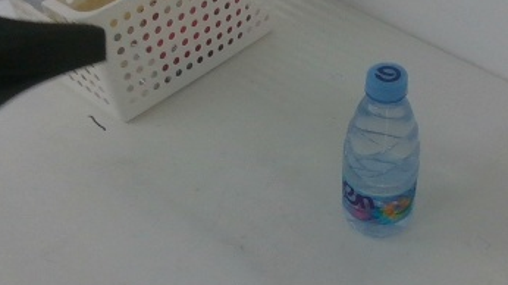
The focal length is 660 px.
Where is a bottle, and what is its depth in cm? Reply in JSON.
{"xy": [381, 144], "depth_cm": 51.8}
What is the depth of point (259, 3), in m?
0.750
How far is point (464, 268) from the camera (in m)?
0.581
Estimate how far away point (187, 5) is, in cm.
66.4
